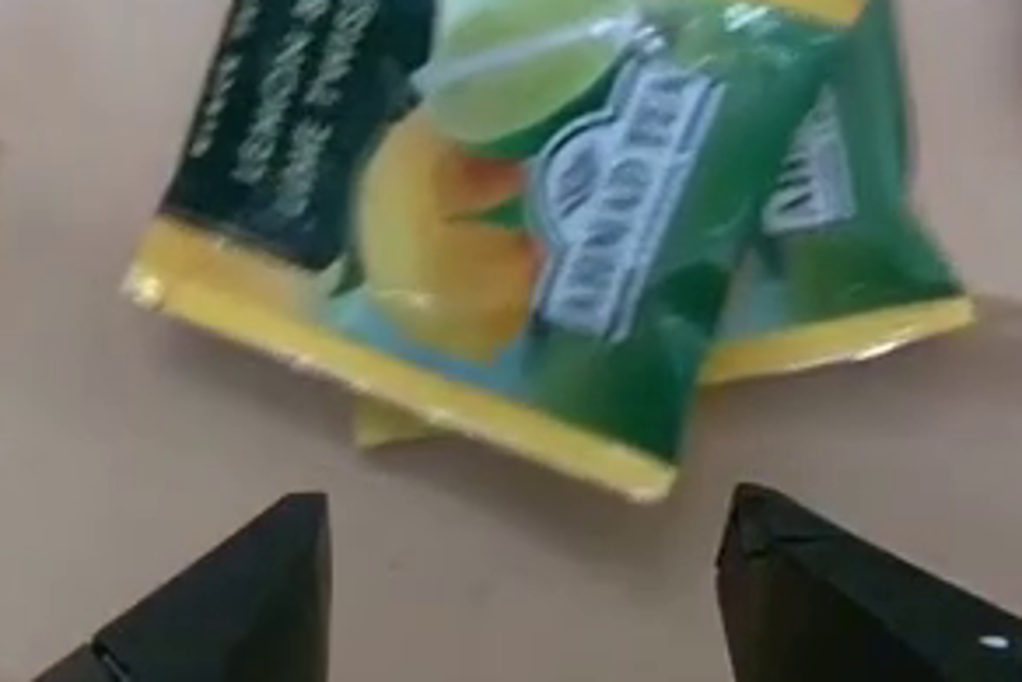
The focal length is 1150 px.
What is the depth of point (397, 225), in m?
0.145
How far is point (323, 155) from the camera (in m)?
0.148
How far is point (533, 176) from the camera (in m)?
0.140
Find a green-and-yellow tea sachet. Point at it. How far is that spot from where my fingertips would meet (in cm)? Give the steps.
Where the fingertips would meet: at (550, 560), depth ≈ 10.9 cm
Green-and-yellow tea sachet: at (509, 85), depth ≈ 14.2 cm
Ahead = object depth - fingertip depth = 14.2 - 10.9 = 3.3 cm
Right of the fingertips ≈ -0.2 cm
Down from the fingertips ≈ -5.3 cm
Total distance = √(ahead² + right² + down²) = √(3.3² + (-0.2)² + (-5.3)²) = 6.2 cm
